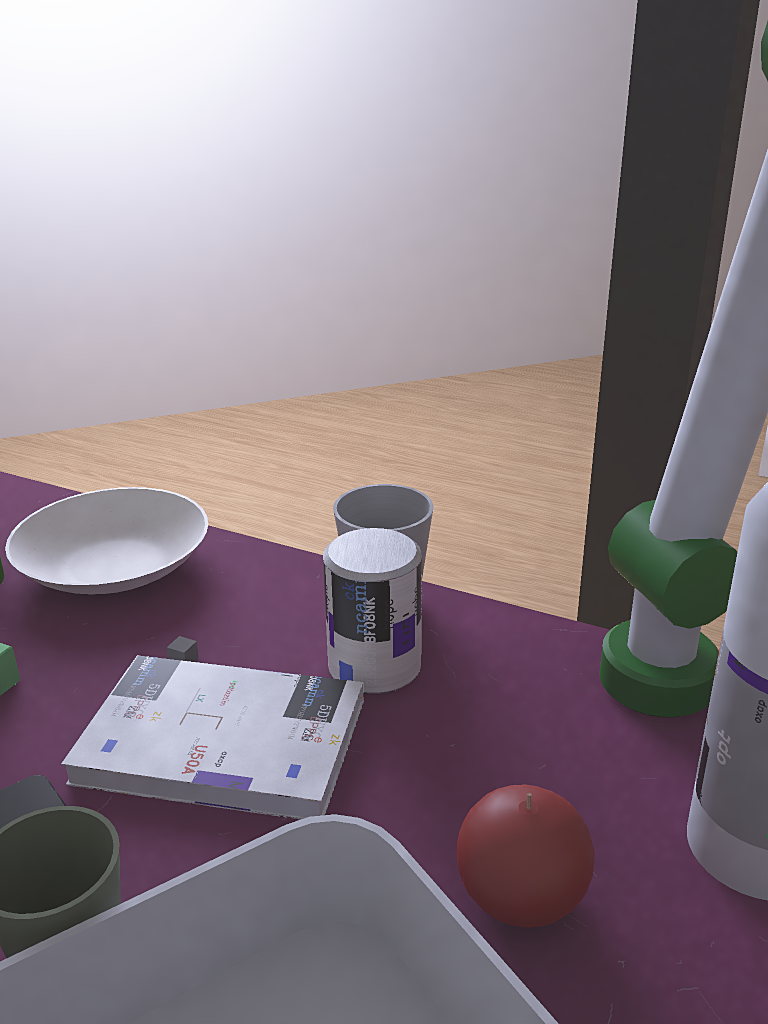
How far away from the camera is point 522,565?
8.672 feet

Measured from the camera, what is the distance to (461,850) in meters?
0.56

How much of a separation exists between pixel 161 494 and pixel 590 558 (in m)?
1.24

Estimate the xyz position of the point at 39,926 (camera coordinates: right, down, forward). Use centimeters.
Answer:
(-16.7, 20.1, 47.6)

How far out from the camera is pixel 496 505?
2.95 metres

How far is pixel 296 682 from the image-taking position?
741mm

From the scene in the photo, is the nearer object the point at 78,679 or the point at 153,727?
the point at 153,727

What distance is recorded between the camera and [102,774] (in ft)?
2.19

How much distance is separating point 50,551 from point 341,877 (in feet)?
1.67

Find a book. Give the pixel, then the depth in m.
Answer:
[220, 737], 0.689 m

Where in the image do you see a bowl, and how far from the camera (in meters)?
(107,539), 0.966 meters

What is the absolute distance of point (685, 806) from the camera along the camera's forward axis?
2.140 ft

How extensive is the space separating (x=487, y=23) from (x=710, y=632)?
2.23 meters

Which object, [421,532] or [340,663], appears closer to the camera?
[340,663]

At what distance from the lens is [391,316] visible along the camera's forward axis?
371.2 cm

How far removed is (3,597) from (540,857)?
0.56 meters

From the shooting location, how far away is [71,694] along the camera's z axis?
76.3cm

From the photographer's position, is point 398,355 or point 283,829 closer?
point 283,829

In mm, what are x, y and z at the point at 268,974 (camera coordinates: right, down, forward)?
(-64, 255, 542)
